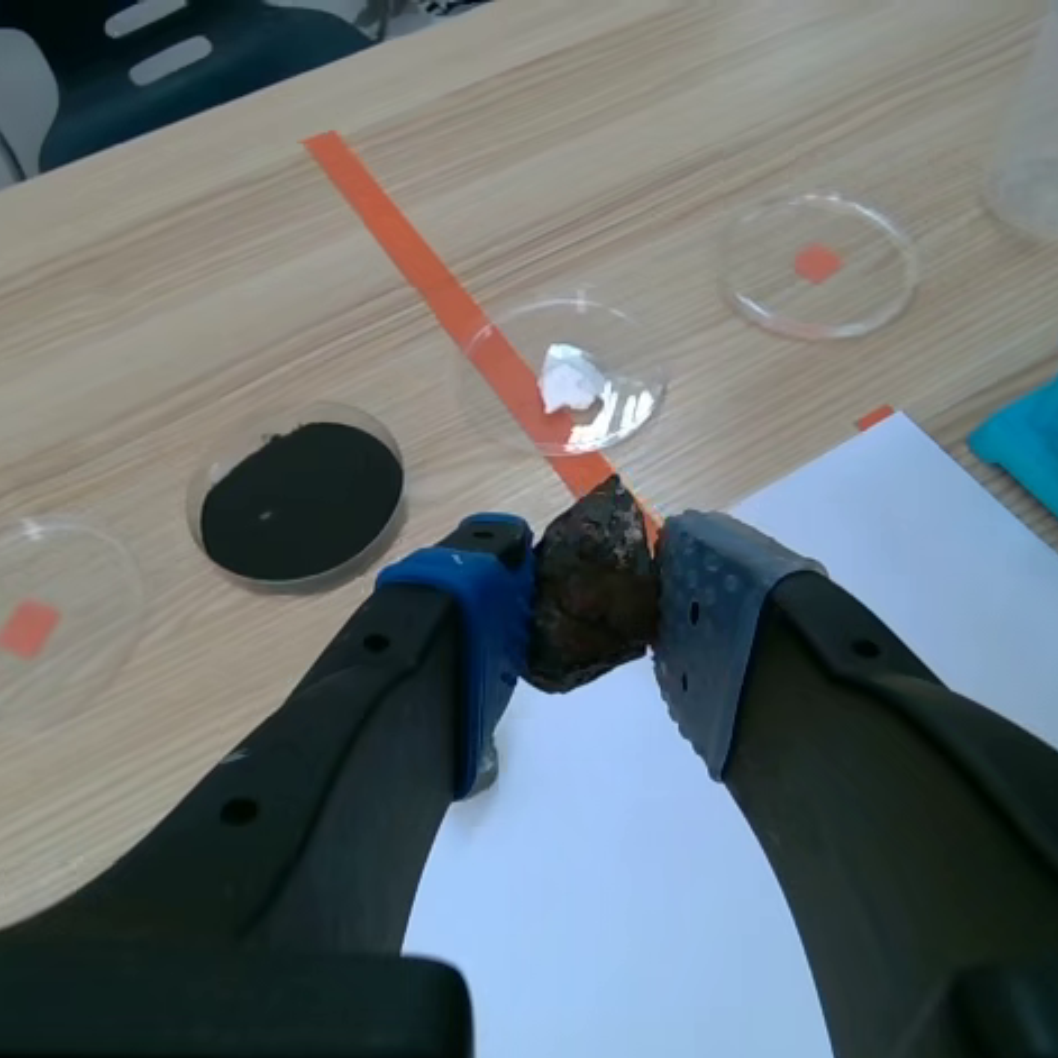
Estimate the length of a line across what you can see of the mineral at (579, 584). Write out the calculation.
Physical size ≈ 1.9 cm
Endpoints: (535, 580), (658, 592)
Size in the image = sqrt((658 - 535)^2 + (592 - 580)^2) = 124 px
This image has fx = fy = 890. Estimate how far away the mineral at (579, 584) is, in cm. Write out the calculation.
Distance from the camera = focal length * physical size / size in the image = 890 * 1.9 / 124 = 13.6 cm
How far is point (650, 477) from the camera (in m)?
0.35
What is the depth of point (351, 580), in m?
0.34
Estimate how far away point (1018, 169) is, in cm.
39.5
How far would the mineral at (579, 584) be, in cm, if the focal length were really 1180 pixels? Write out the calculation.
Distance from the camera = focal length * physical size / size in the image = 1180 * 1.9 / 124 = 18.1 cm
